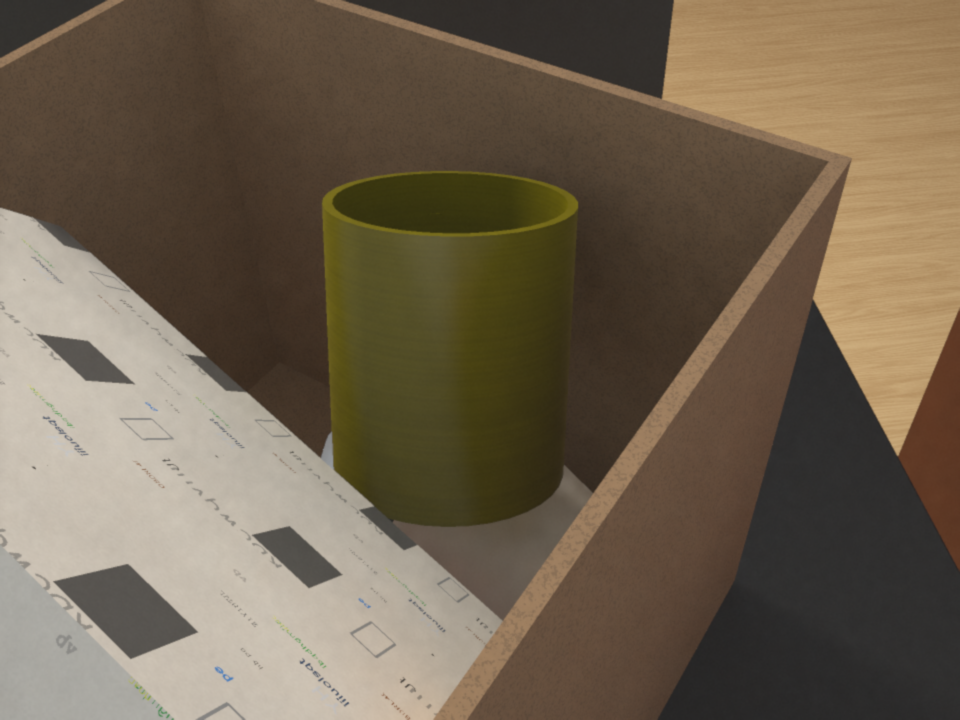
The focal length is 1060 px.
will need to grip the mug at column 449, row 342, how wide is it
2.9 inches.
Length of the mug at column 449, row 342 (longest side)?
4.7 inches.
